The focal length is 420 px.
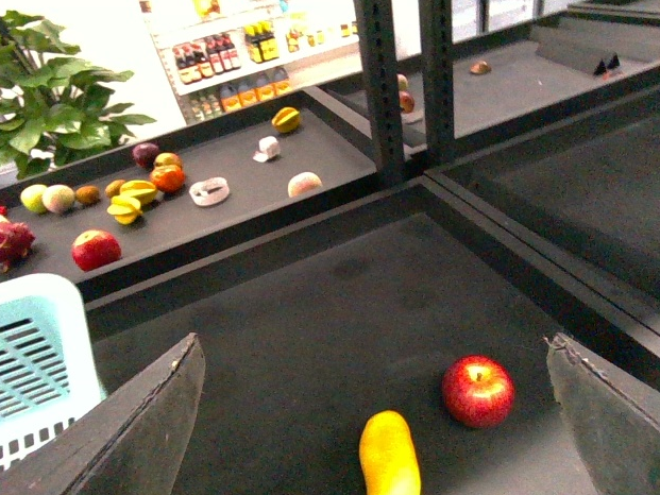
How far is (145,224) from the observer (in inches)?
41.53

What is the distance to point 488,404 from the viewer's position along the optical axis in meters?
0.461

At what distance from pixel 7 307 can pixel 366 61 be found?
0.623m

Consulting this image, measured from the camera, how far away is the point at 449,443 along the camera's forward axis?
1.622ft

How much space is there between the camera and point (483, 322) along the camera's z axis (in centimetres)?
62.3

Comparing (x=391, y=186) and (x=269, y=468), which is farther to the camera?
(x=391, y=186)

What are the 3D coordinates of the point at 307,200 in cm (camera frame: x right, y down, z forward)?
(-4.6, -9.8, 87.6)

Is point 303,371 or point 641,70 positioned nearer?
point 303,371

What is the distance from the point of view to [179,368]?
0.281 ft

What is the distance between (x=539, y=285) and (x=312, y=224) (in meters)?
0.397

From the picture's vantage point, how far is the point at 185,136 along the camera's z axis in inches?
54.89

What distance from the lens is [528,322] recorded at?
0.606 m

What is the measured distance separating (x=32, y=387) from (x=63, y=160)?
1794mm

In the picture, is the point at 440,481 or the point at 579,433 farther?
the point at 440,481

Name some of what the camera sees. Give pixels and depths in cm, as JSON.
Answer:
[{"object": "mango", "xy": [388, 457], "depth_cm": 44.6}, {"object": "dark table", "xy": [308, 307], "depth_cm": 71.8}, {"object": "basket", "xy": [34, 350], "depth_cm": 39.8}, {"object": "red apple", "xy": [478, 391], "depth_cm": 46.7}]

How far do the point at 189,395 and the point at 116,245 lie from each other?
37.10 inches

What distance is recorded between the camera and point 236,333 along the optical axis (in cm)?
70.2

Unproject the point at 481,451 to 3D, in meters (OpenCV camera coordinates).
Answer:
(0.174, 0.234, 0.480)
